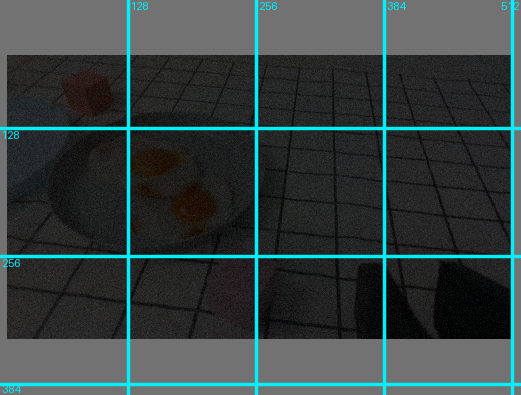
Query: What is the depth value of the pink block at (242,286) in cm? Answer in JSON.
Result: {"answer_cm": 22.1}
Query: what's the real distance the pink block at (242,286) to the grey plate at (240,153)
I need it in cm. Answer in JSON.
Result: {"answer_cm": 17.9}
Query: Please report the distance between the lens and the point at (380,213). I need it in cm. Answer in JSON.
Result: {"answer_cm": 31.6}
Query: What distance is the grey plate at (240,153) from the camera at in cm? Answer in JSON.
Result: {"answer_cm": 36.8}
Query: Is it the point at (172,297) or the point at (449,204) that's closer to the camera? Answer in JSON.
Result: {"answer": "point at (172,297)"}
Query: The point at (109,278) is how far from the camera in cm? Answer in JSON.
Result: {"answer_cm": 26.2}
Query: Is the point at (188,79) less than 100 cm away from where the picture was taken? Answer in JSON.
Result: {"answer": true}
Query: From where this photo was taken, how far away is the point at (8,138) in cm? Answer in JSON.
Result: {"answer_cm": 37.8}
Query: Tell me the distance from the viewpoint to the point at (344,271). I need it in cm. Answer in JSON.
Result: {"answer_cm": 27.1}
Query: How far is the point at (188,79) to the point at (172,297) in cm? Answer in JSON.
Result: {"answer_cm": 33.4}
